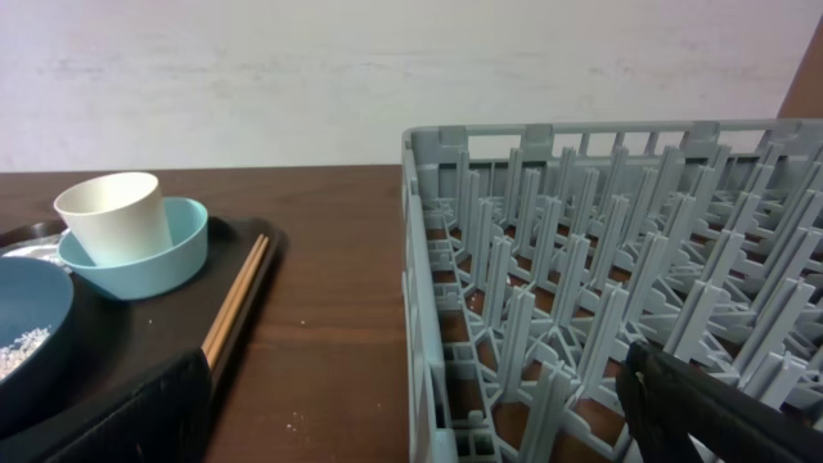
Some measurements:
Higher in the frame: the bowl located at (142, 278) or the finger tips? the bowl located at (142, 278)
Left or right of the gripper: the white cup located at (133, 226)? left
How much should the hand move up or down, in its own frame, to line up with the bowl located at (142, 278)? down by 10.9 centimeters
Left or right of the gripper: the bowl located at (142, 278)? left
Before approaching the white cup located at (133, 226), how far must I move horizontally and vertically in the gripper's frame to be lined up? left by 22.4 centimeters, down by 6.6 centimeters
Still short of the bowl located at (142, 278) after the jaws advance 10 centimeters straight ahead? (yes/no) yes
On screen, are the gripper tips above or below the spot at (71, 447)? above
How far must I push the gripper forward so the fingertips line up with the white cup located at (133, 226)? 23.2 centimeters
